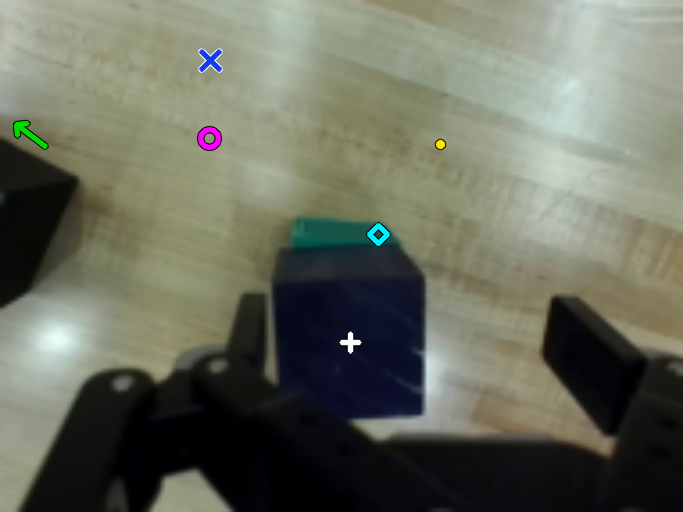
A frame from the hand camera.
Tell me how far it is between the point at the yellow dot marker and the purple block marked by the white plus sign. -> about 12.8 cm
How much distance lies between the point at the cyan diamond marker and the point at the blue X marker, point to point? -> about 11.1 cm
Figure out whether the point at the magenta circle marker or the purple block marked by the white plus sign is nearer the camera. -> the purple block marked by the white plus sign
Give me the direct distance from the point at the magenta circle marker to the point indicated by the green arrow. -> about 9.1 cm
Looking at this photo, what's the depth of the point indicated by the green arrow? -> about 23.7 cm
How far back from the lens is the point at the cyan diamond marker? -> about 23.4 cm
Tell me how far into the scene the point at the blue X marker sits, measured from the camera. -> about 23.7 cm
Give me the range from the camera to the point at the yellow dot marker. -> about 25.3 cm
